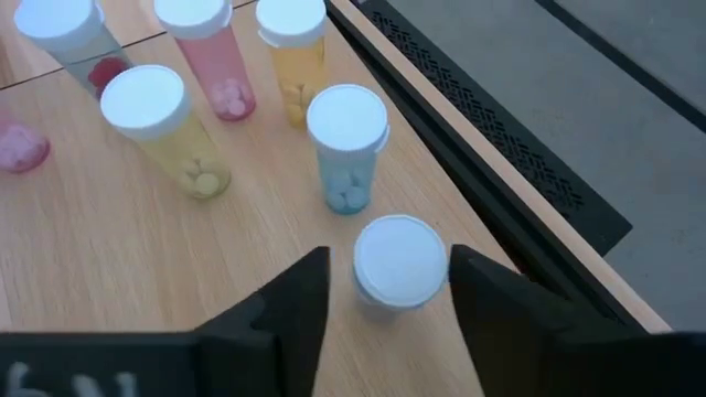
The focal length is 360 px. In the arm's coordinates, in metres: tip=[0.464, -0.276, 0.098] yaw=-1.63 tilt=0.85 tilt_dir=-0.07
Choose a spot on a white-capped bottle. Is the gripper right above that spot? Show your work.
White-capped bottle: at (399, 263)
Spot straight below the gripper: (394, 261)
Offset right in the picture ≈ 0.000 m
Offset up in the picture ≈ -0.003 m
Picture right, in the arm's axes = (cos(yaw), sin(yaw)) = (cos(-1.63), sin(-1.63)) = (-0.059, -0.998)
Picture up, in the arm's axes = (-sin(yaw), cos(yaw)) = (0.998, -0.059)
Move = offset right × picture right + offset up × picture up = 0.000 × (-0.059, -0.998) + (-0.003) × (0.998, -0.059) = (-0.003, 0.000) m
New position = tip + move = (0.464, -0.276) + (-0.003, 0.000) = (0.461, -0.276) m
Distance to move = √((-0.003)² + 0.000²) = 0.003 m
Lined up (within 0.02 m)? 0.003 < 0.02, so yes
